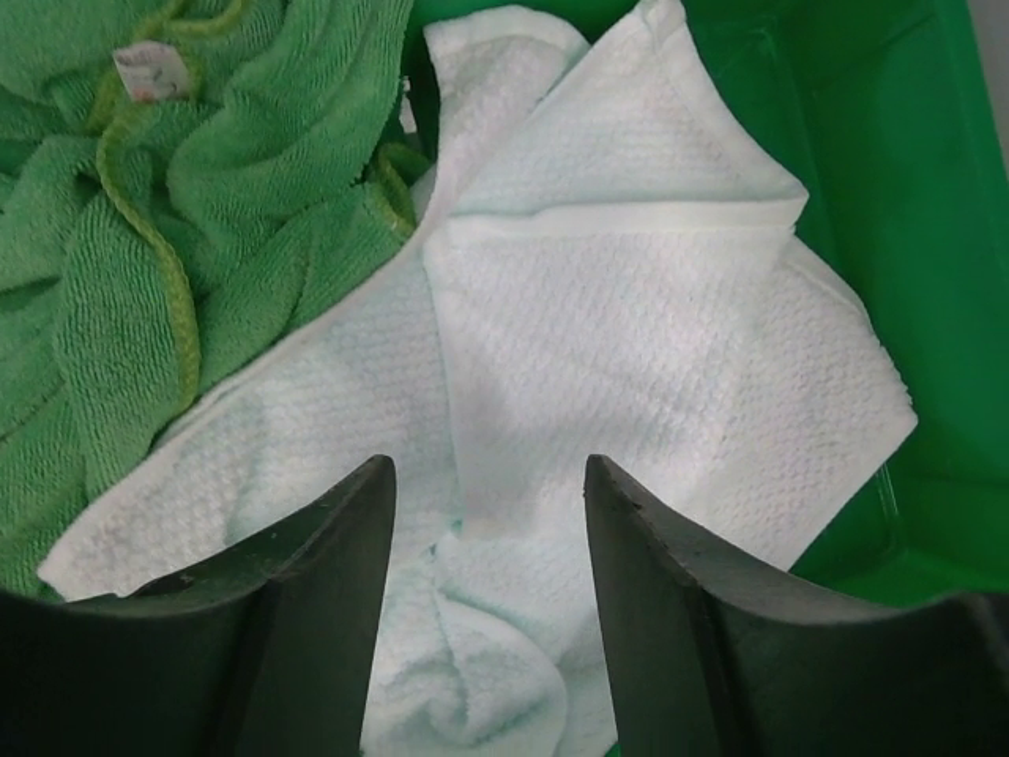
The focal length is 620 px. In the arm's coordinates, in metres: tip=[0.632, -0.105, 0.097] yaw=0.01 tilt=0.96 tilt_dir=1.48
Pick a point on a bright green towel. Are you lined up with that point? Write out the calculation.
Bright green towel: at (177, 232)
Where the gripper would land, going straight down: (464, 457)
Error right in the picture ≈ -0.079 m
Error up in the picture ≈ 0.059 m
Picture right, in the arm's axes = (cos(yaw), sin(yaw)) = (cos(0.01), sin(0.01)) = (1.000, 0.010)
Picture up, in the arm's axes = (-sin(yaw), cos(yaw)) = (-0.010, 1.000)
Move = error right × picture right + error up × picture up = -0.079 × (1.000, 0.010) + 0.059 × (-0.010, 1.000) = (-0.080, 0.058) m
Goal = tip + move = (0.632, -0.105) + (-0.080, 0.058) = (0.552, -0.047) m
Distance to move = √((-0.080)² + 0.058²) = 0.099 m
Lined up (within 0.02 m)? 0.099 ≥ 0.02, so no
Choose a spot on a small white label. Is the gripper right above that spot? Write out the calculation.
Small white label: at (152, 70)
Where the gripper would land, going straight down: (464, 457)
Error right in the picture ≈ -0.081 m
Error up in the picture ≈ 0.092 m
Picture right, in the arm's axes = (cos(yaw), sin(yaw)) = (cos(0.01), sin(0.01)) = (1.000, 0.010)
Picture up, in the arm's axes = (-sin(yaw), cos(yaw)) = (-0.010, 1.000)
Move = error right × picture right + error up × picture up = -0.081 × (1.000, 0.010) + 0.092 × (-0.010, 1.000) = (-0.082, 0.091) m
Goal = tip + move = (0.632, -0.105) + (-0.082, 0.091) = (0.550, -0.014) m
Distance to move = √((-0.082)² + 0.091²) = 0.122 m
Lined up (within 0.02 m)? 0.122 ≥ 0.02, so no
